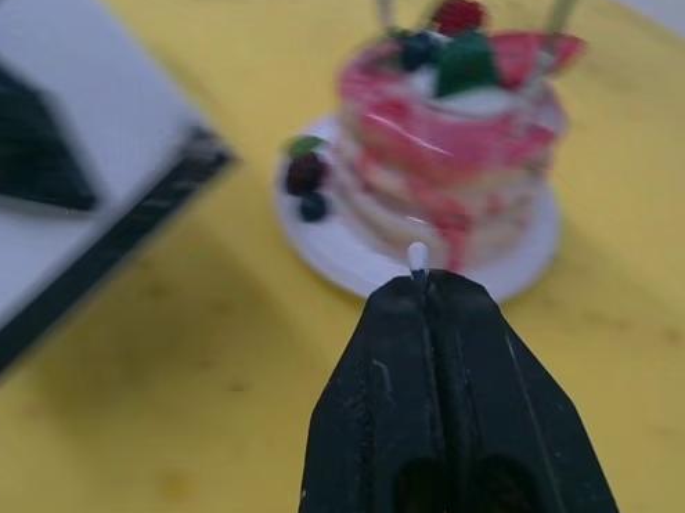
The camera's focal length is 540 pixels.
lens-to-match @ (415, 256) distance - 12.0 centimetres
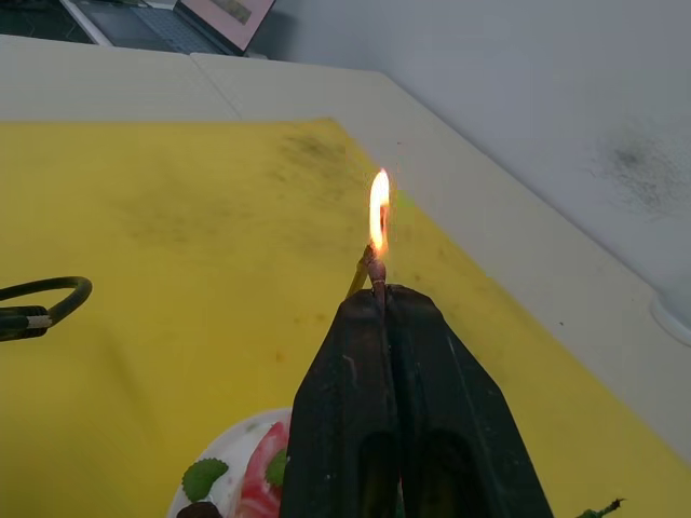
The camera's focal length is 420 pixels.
lens-to-spot at (447, 331) distance - 7.6 centimetres
